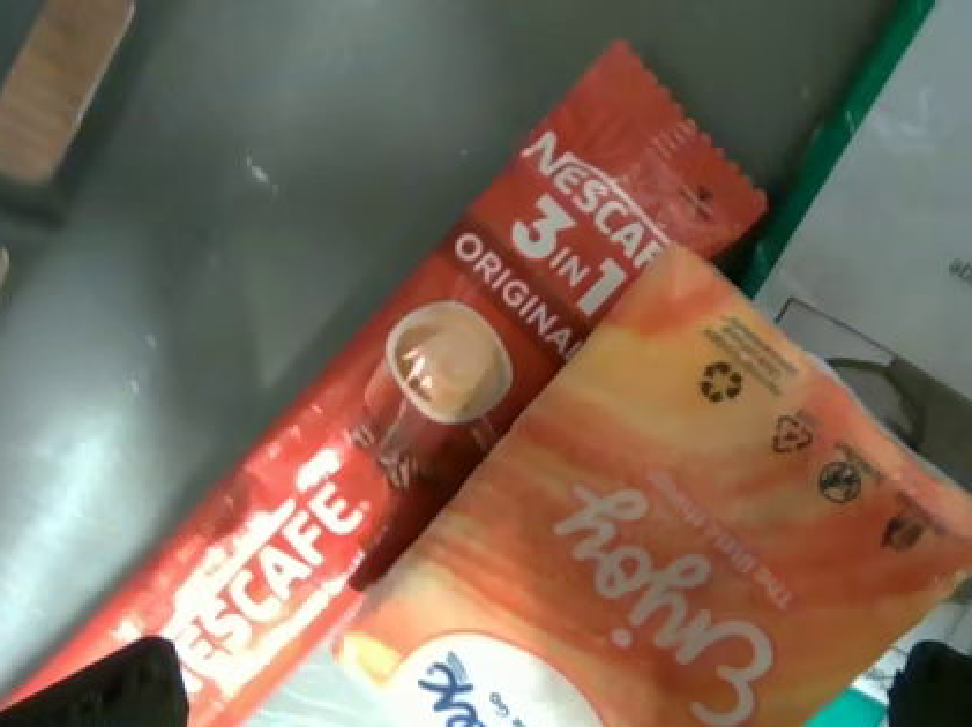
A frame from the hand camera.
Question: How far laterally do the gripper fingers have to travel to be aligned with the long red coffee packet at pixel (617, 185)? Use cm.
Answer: 1.3 centimeters right

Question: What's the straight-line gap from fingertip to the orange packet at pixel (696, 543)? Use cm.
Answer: 2.8 centimeters

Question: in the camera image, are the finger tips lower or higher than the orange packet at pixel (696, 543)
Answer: Lower

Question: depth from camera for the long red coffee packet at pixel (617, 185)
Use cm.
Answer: 10.8 centimeters

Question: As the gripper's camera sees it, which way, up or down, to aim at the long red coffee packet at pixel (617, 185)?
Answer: Up

